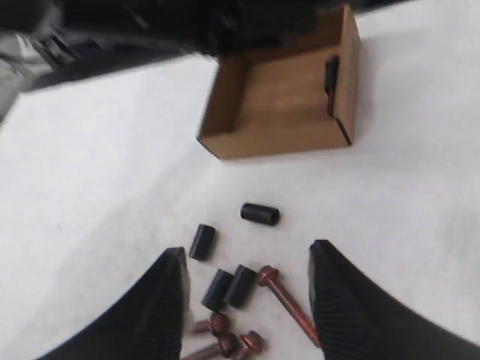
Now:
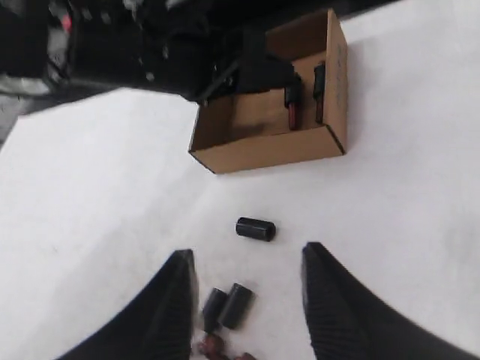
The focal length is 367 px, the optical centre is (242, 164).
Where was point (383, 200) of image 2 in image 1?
[387, 191]
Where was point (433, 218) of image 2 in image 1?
[434, 210]
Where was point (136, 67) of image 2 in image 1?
moved
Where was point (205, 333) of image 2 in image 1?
[211, 311]
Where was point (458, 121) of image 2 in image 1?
[463, 119]
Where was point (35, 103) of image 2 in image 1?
[36, 80]
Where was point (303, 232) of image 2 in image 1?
[307, 218]
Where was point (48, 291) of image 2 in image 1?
[50, 266]
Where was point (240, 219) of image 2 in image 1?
[245, 205]
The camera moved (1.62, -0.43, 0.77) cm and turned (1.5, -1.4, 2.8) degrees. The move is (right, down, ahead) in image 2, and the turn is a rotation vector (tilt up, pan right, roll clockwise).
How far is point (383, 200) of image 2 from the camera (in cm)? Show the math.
Match in image 1: (387, 191)
Lens distortion: small
Corrected for the turn = (387, 191) rotated by (-1.5, 1.4, -2.8) degrees = (399, 194)
Shift in x = 399 - 383 = 16 px
Pixels from centre = 399 - 242 = 157 px
Depth = (focal length * move right - pixels from centre * move ahead) / shift = (367 * 1.62 - 157 * 0.77) / 16 = (594.54 - 120.89) / 16 = 473.65 / 16 = 29.6 cm
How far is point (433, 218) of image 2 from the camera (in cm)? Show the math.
Match in image 1: (434, 210)
Lens distortion: small
Corrected for the turn = (434, 210) rotated by (-1.5, 1.4, -2.8) degrees = (449, 211)
Shift in x = 449 - 433 = 16 px
Pixels from centre = 449 - 242 = 207 px
Depth = (focal length * move right - pixels from centre * move ahead) / shift = (367 * 1.62 - 207 * 0.77) / 16 = (594.54 - 159.39) / 16 = 435.15 / 16 = 27.2 cm
